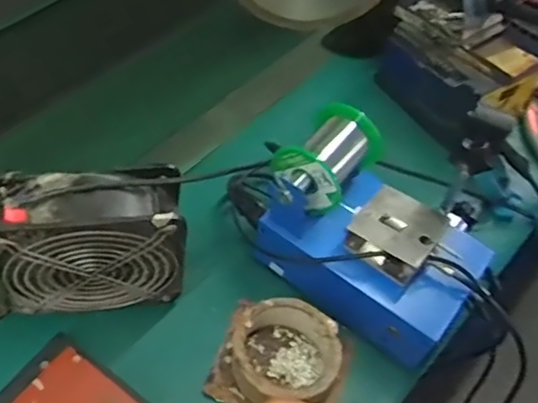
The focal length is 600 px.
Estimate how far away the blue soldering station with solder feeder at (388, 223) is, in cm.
53.1
